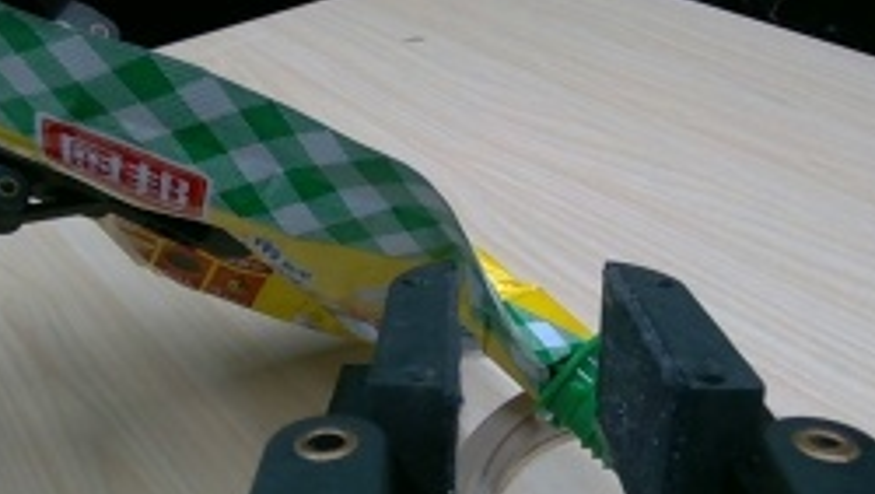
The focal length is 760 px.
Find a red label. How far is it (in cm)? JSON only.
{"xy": [162, 183], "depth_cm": 15.4}
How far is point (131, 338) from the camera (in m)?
0.301
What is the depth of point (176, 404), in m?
0.274
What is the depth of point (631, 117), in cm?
45.0
